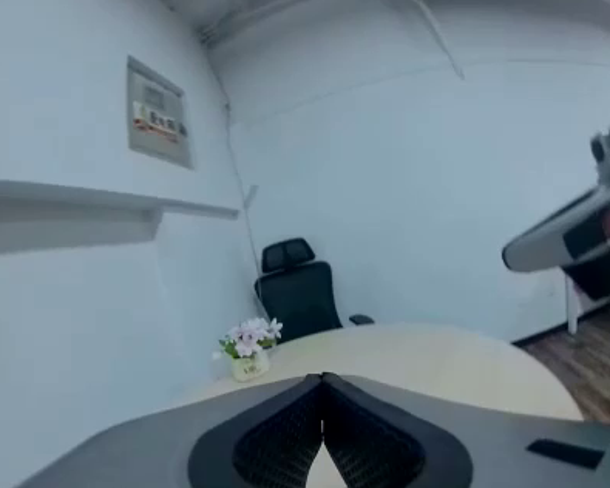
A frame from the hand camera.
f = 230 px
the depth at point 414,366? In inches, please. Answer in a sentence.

Its depth is about 20.2 inches.

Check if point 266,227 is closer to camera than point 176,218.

no

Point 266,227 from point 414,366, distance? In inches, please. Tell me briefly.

50.8 inches or so.

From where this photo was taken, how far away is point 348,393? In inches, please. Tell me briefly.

Roughly 3.2 inches.

